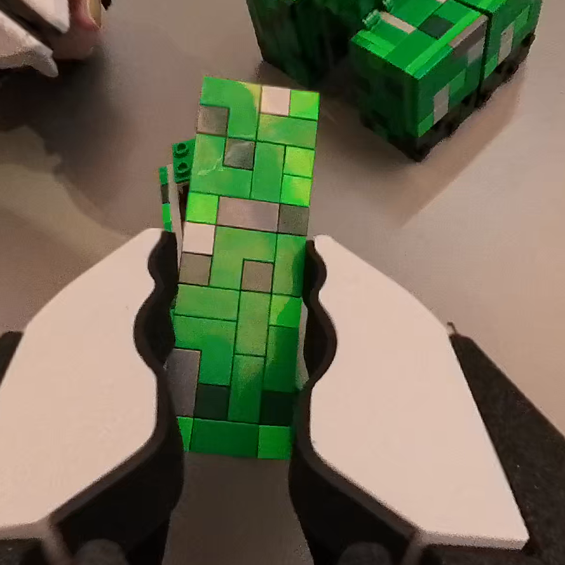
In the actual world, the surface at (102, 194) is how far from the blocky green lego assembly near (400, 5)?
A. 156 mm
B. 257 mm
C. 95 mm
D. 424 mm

A. 156 mm

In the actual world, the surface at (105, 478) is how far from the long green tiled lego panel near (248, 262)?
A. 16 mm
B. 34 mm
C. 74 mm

C. 74 mm

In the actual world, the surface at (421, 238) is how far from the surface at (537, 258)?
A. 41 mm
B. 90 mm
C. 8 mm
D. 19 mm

A. 41 mm

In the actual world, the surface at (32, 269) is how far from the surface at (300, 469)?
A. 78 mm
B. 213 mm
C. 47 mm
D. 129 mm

B. 213 mm

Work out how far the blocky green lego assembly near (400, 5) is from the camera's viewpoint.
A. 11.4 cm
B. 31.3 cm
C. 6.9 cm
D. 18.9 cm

D. 18.9 cm

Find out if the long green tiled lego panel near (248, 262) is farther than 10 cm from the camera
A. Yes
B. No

A. Yes

